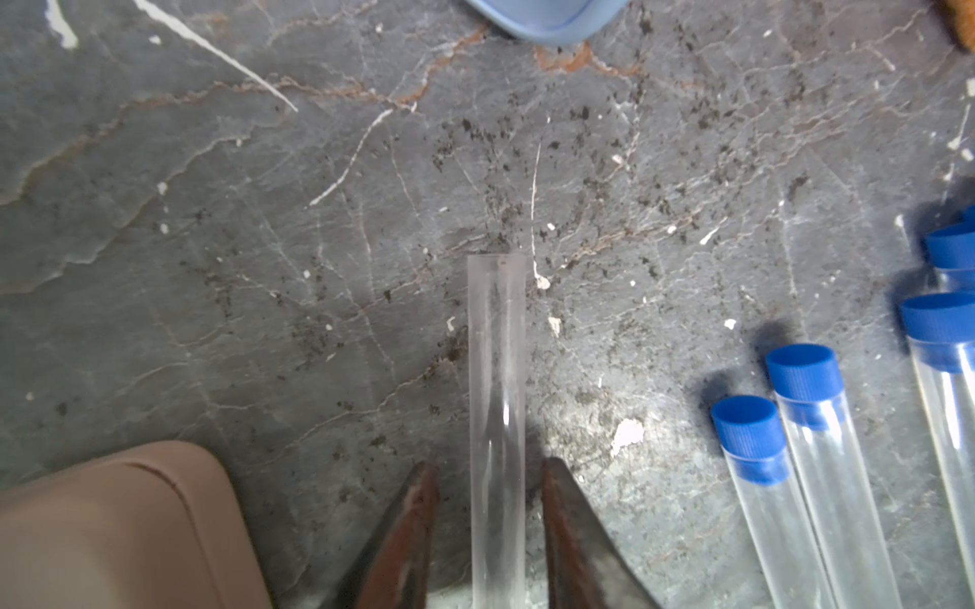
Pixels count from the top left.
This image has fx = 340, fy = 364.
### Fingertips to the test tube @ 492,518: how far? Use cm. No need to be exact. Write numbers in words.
One centimetre.

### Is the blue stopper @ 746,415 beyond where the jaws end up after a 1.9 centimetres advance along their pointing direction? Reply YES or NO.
NO.

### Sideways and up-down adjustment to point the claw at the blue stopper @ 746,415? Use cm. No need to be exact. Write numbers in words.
Seven centimetres to the right, two centimetres up.

